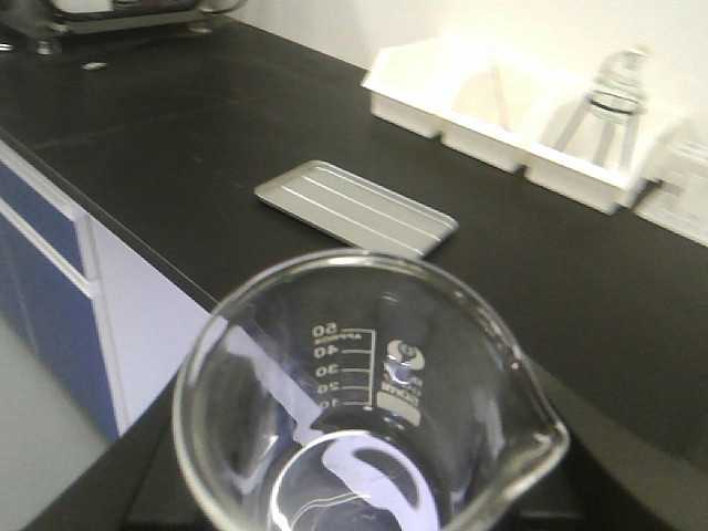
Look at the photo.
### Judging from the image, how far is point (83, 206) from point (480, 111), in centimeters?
67.5 centimeters

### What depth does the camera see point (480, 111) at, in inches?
39.4 inches

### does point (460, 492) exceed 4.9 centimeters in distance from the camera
Yes

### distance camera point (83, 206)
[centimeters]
73.0 centimeters

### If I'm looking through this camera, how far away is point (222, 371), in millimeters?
102 millimeters

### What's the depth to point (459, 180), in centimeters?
87.7 centimeters

